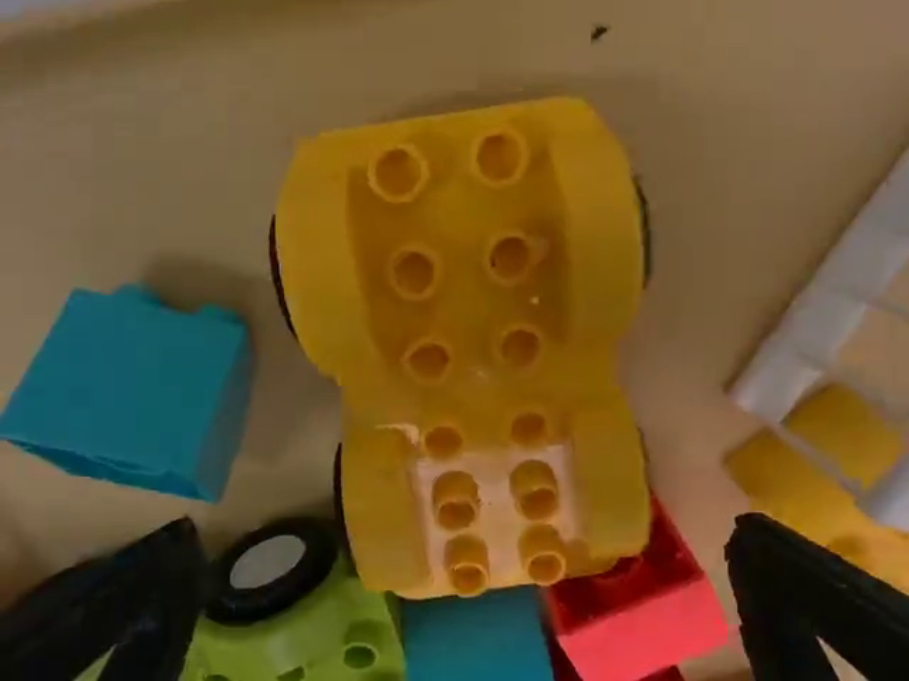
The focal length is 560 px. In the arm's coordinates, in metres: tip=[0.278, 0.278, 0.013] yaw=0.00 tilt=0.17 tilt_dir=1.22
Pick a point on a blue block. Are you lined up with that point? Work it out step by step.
Blue block: at (131, 396)
Where the gripper would land: (466, 513)
Gap right in the image ≈ -0.059 m
Gap up in the image ≈ 0.024 m
Image right, in the arm's axes = (cos(yaw), sin(yaw)) = (cos(0.00), sin(0.00)) = (1.000, 0.000)
Image up, in the arm's axes = (-sin(yaw), cos(yaw)) = (0.000, 1.000)
Move = gap right × image right + gap up × image up = -0.059 × (1.000, 0.000) + 0.024 × (0.000, 1.000) = (-0.059, 0.024) m
Target = tip + move = (0.278, 0.278) + (-0.059, 0.024) = (0.219, 0.302) m
Distance to move = √((-0.059)² + 0.024²) = 0.064 m
Lined up (within 0.02 m)? 0.064 ≥ 0.02, so no
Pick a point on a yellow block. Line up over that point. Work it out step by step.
Yellow block: at (462, 248)
Where the gripper would land: (466, 513)
Gap right in the image ≈ 0.000 m
Gap up in the image ≈ 0.049 m
Image right, in the arm's axes = (cos(yaw), sin(yaw)) = (cos(0.00), sin(0.00)) = (1.000, 0.000)
Image up, in the arm's axes = (-sin(yaw), cos(yaw)) = (0.000, 1.000)
Move = gap right × image right + gap up × image up = 0.000 × (1.000, 0.000) + 0.049 × (0.000, 1.000) = (0.000, 0.049) m
Target = tip + move = (0.278, 0.278) + (0.000, 0.049) = (0.278, 0.327) m
Distance to move = √(0.000² + 0.049²) = 0.049 m
Lined up before moving (within 0.02 m)? 0.049 ≥ 0.02, so no
